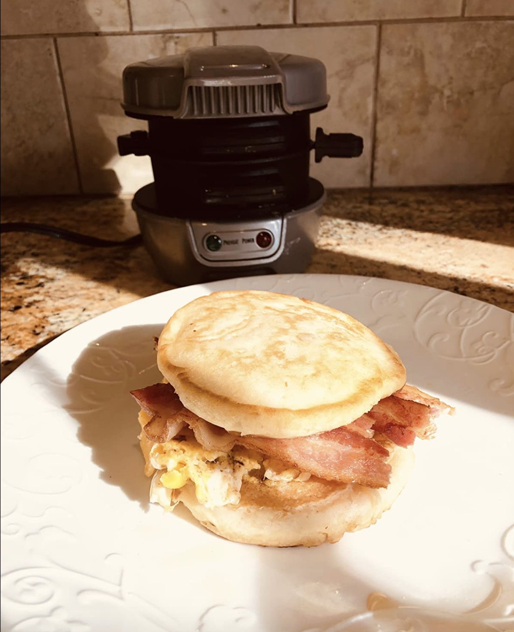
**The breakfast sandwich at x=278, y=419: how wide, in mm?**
I'd put it at 121 millimetres.

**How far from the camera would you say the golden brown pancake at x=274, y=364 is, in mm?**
Depth: 354 millimetres.

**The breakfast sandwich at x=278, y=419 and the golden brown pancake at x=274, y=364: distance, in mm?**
I get 28 millimetres.

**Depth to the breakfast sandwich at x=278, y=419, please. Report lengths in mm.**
About 336 millimetres.

